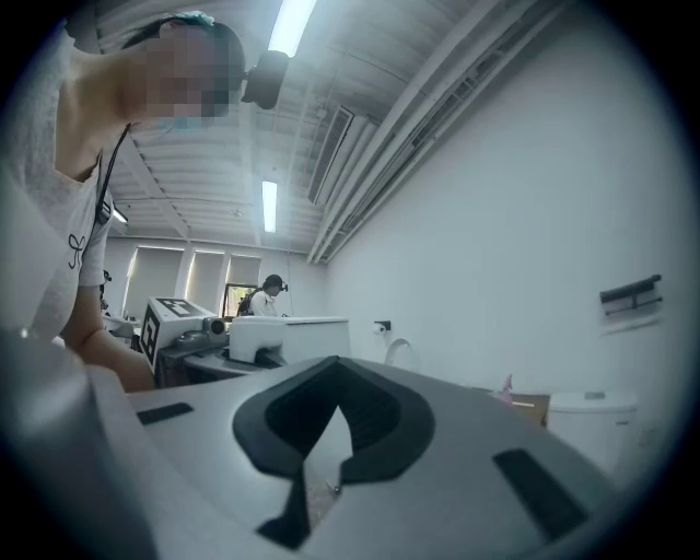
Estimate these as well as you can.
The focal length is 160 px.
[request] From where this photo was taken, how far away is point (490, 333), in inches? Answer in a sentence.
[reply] The range from the camera to point (490, 333) is 28.3 in.
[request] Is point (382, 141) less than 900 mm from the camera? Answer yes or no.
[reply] no
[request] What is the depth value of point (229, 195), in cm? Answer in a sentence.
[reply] Along the camera's viewing axis, point (229, 195) is 190.3 cm out.
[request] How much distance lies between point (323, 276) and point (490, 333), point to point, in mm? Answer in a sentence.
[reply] Taking depth into account, point (323, 276) and point (490, 333) are 3275 mm apart.
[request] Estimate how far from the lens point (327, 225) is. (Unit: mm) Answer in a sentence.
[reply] From the viewpoint of this photo, point (327, 225) is 2338 mm away.
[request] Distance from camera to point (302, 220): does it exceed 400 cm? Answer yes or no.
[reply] no
